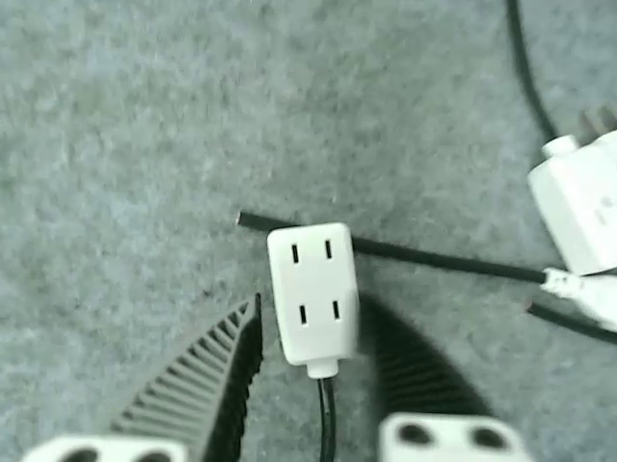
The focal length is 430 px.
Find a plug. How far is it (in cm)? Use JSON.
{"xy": [311, 257], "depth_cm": 15.6}
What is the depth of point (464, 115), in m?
0.194
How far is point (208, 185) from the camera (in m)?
0.174
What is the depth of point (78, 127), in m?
0.170
